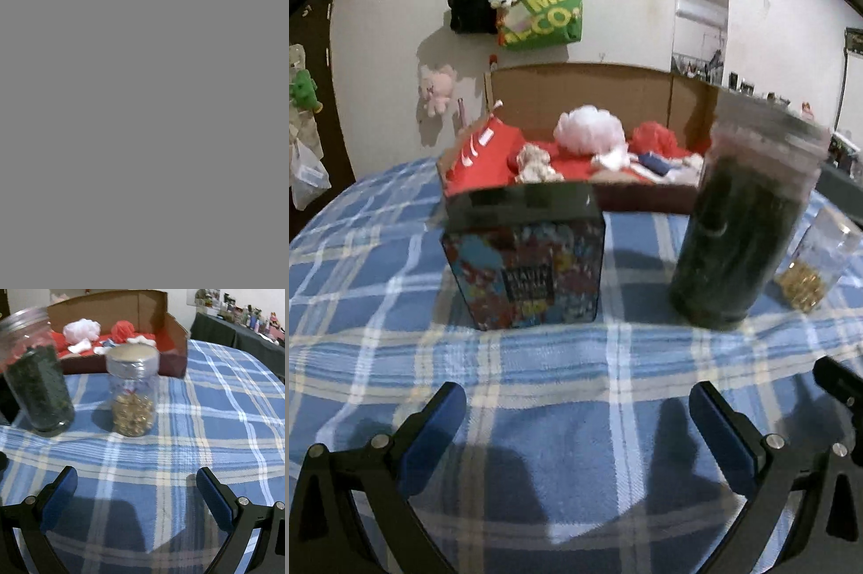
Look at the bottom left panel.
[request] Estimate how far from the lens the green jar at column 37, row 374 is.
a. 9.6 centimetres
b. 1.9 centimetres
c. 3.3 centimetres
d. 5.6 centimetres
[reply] a. 9.6 centimetres
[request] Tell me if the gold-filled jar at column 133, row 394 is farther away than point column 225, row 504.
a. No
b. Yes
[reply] b. Yes
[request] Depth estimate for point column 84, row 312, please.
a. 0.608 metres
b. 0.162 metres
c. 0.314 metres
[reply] c. 0.314 metres
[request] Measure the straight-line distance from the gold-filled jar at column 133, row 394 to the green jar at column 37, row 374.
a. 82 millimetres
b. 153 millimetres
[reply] a. 82 millimetres
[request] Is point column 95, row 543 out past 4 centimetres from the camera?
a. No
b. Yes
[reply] b. Yes
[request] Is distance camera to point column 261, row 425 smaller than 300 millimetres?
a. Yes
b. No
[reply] a. Yes
